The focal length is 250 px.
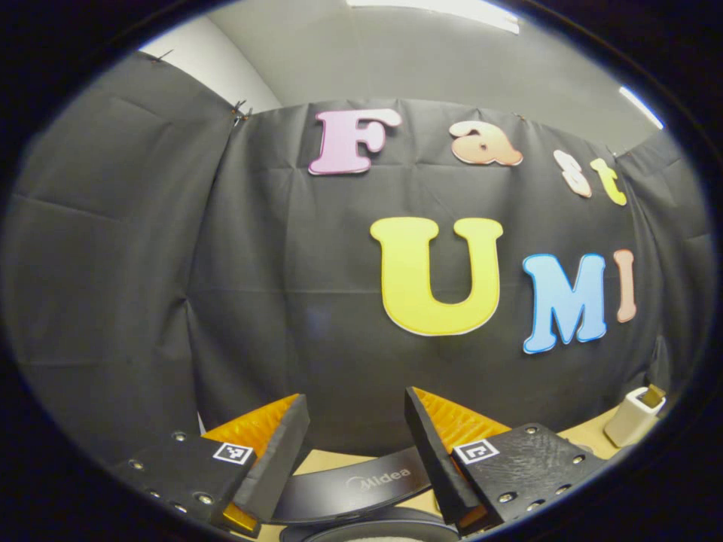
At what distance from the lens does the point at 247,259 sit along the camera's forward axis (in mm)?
606

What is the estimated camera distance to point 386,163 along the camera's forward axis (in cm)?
65.8

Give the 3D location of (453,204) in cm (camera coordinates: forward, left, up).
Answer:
(59.9, -24.9, 20.5)

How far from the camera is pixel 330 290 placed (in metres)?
0.580

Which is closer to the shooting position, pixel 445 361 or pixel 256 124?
pixel 445 361

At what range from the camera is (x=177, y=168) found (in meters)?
0.522

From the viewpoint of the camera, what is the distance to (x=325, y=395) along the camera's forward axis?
1.722 feet

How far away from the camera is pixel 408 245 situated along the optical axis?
0.579 metres

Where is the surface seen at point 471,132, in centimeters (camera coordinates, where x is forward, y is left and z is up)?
(66.0, -39.5, 56.1)

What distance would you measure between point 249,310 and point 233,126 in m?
0.870

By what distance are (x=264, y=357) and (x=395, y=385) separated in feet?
1.119

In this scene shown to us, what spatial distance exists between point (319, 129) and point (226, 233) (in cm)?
52.3

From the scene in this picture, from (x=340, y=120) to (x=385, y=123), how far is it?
0.162 meters

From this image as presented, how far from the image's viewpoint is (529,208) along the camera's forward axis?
22.35 inches

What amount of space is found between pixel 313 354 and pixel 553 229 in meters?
0.787

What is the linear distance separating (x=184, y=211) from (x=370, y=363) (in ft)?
2.363

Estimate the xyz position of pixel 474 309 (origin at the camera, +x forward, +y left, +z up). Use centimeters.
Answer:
(53.0, -27.2, -10.3)

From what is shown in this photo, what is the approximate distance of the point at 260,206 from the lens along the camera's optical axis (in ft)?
2.154

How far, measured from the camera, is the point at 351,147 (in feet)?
2.232

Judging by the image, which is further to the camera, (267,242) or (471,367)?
(267,242)
